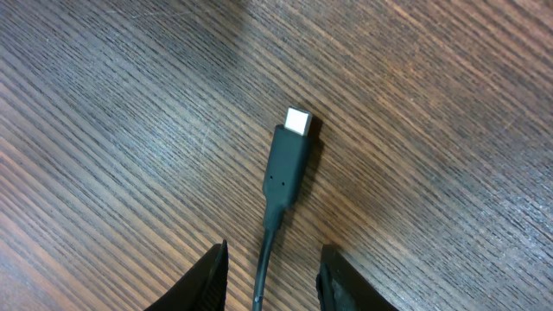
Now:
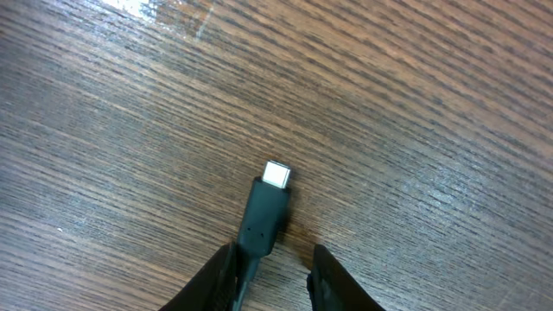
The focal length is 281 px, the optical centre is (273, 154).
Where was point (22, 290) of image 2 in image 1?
[212, 181]
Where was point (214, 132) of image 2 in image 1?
[505, 71]
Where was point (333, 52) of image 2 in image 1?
out of view
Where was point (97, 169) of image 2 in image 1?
[335, 81]
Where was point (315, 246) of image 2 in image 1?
on the gripper
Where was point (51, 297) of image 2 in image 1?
[234, 197]
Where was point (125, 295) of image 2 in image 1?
[304, 222]
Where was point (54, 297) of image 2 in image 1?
[237, 198]
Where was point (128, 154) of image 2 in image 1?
[379, 71]
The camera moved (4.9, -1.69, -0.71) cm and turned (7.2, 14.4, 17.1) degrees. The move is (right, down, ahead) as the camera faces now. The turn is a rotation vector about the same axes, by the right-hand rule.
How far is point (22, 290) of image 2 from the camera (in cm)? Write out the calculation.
Same point in image 1: (212, 181)
Lens distortion: small
Corrected for the turn = (212, 181) rotated by (-7.2, -14.4, -17.1) degrees = (148, 251)
Parallax in x = 148 - 22 = 126 px
Pixels from centre = 148 - 273 = -125 px
Depth = (focal length * move right - pixels from centre * move ahead) / parallax = (281 * 4.9 - (-125) * (-0.71)) / 126 = (1376.9 - 88.75) / 126 = 1288.15 / 126 = 10.2 cm
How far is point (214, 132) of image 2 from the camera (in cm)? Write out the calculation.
Same point in image 1: (505, 71)
Lens distortion: small
Corrected for the turn = (505, 71) rotated by (-7.2, -14.4, -17.1) degrees = (378, 73)
Parallax in x = 378 - 214 = 164 px
Pixels from centre = 378 - 273 = 105 px
Depth = (focal length * move right - pixels from centre * move ahead) / parallax = (281 * 4.9 - 105 * (-0.71)) / 164 = (1376.9 - (-74.55)) / 164 = 1451.45 / 164 = 8.9 cm
